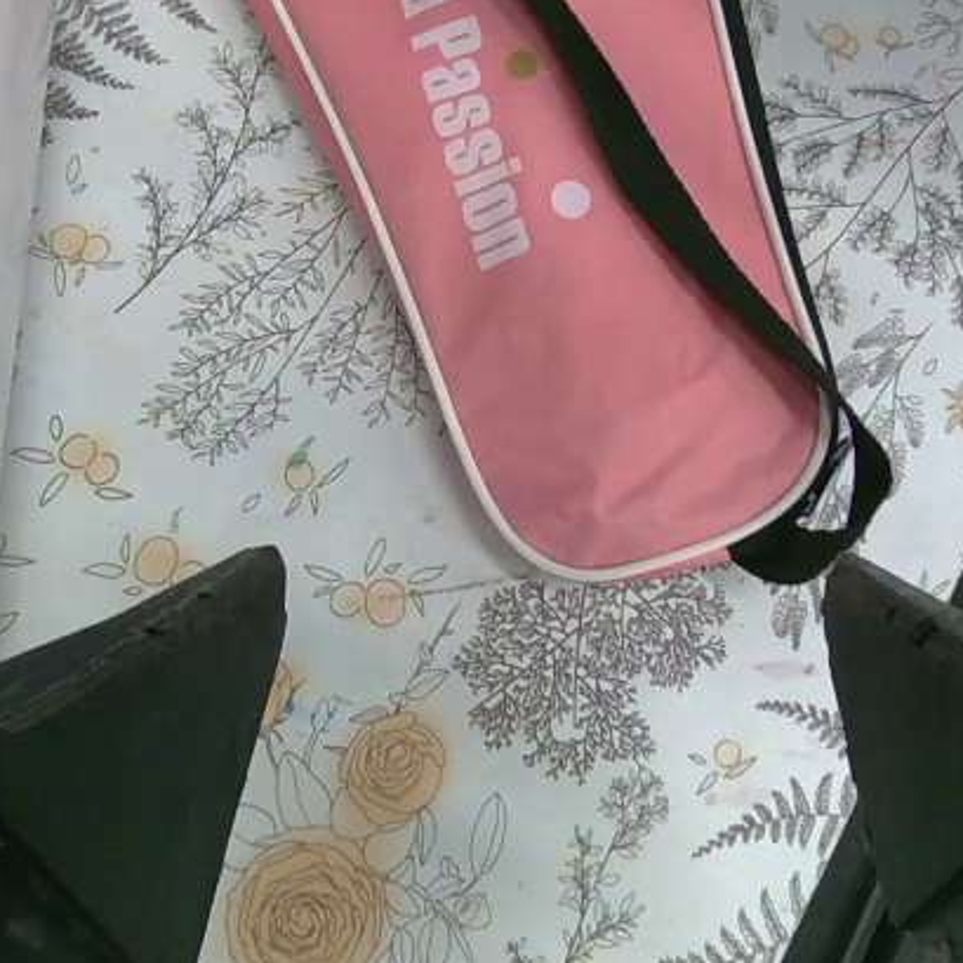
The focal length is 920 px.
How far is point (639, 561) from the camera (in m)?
0.229
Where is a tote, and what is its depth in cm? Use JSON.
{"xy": [516, 64], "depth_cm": 24.1}
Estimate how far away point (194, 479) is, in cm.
24.7
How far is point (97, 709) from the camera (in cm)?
9.0
